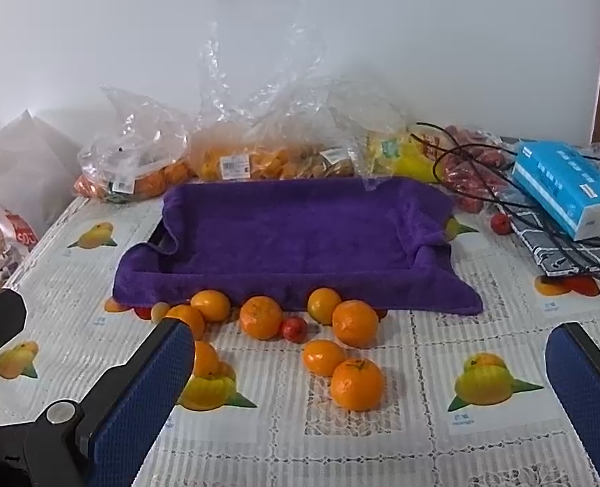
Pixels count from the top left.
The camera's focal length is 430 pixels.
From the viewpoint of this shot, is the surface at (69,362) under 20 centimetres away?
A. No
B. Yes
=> A
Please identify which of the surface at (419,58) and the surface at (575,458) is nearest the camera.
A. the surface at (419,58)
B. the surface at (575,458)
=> B
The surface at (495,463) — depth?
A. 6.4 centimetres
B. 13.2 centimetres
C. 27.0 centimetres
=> C
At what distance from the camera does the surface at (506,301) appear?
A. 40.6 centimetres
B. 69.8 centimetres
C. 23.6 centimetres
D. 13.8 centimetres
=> A
